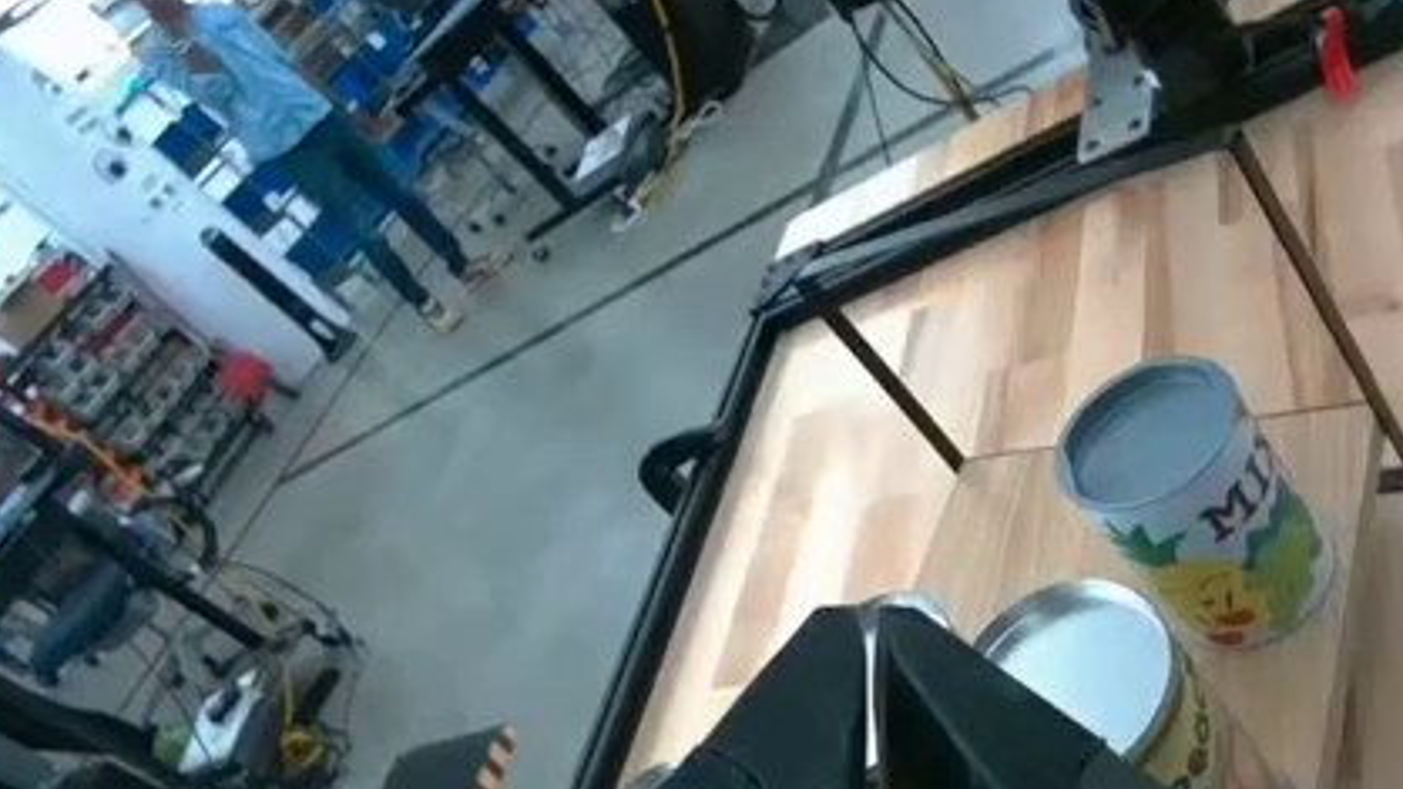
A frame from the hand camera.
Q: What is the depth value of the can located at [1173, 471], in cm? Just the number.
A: 35.5
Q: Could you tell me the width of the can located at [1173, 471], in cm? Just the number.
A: 5.7
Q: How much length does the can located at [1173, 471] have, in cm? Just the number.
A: 10.7
